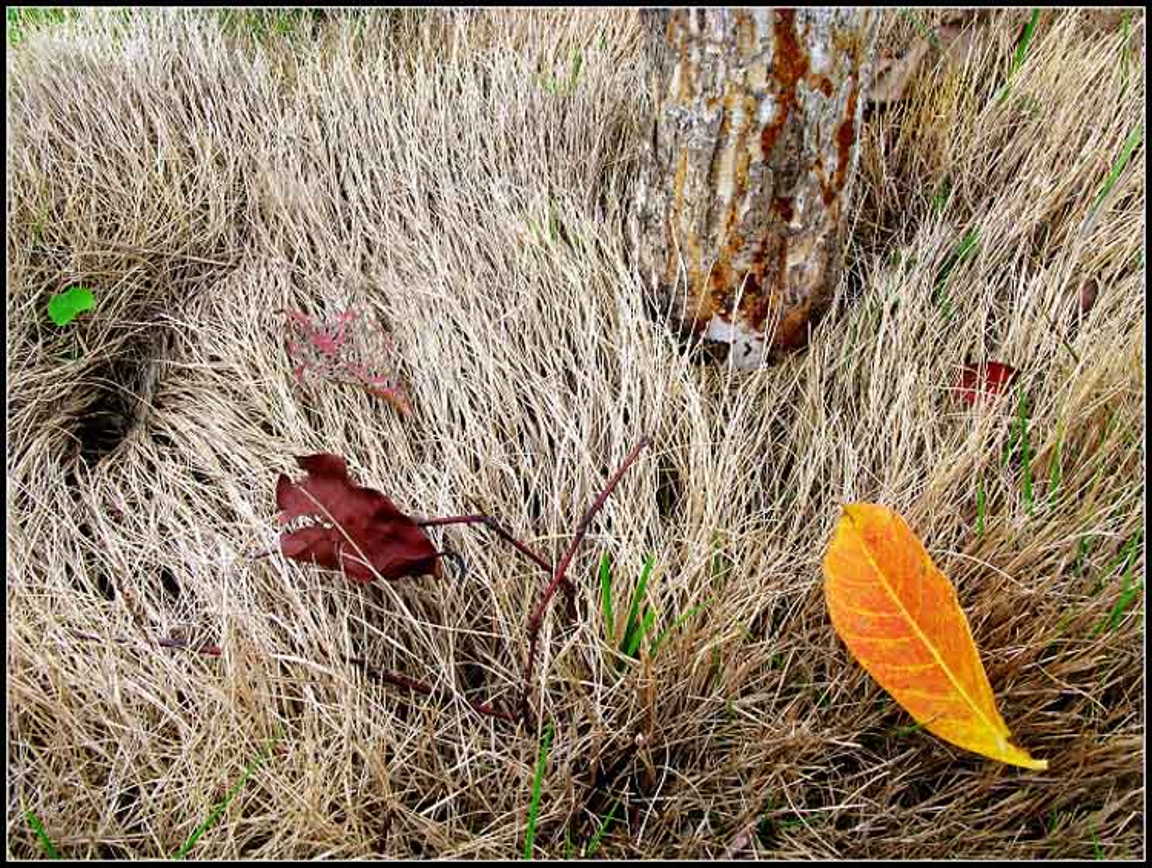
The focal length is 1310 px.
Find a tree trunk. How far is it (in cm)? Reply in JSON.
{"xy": [750, 169], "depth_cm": 74.2}
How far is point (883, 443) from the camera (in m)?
0.733
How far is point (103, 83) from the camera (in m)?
0.974
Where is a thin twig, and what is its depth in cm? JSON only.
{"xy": [567, 561], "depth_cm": 61.9}
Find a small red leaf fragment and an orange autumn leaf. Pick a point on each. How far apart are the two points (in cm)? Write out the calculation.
Small red leaf fragment: at (350, 526), depth ≈ 63.0 cm
Orange autumn leaf: at (913, 630), depth ≈ 60.3 cm
Offset in the image plane ≈ 26.8 cm
Depth offset = 63.0 - 60.3 = 2.7 cm
Straight-line distance = sqrt(offset in the image plane^2 + depth offset^2) = sqrt(26.8^2 + 2.7^2) = 26.9 cm
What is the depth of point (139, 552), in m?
0.722
